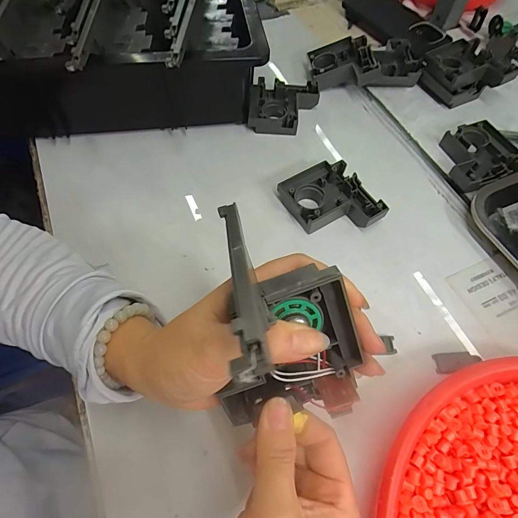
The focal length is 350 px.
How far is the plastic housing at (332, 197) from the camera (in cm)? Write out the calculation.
Edges: (277, 184), (388, 210)
Physical size ≈ 11.4 cm
Size in the image = √((388 - 277)² + (210 - 184)²) = 114 px
Depth = focal length · physical size / size in the image = 350 · 11.4 / 114 = 35.0 cm
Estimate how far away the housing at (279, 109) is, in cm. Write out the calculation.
Edges: (249, 104), (317, 104)
Physical size ≈ 8.2 cm
Size in the image = 317 - 249 = 68 px
Depth = focal length · physical size / size in the image = 350 · 8.2 / 68 = 42.2 cm
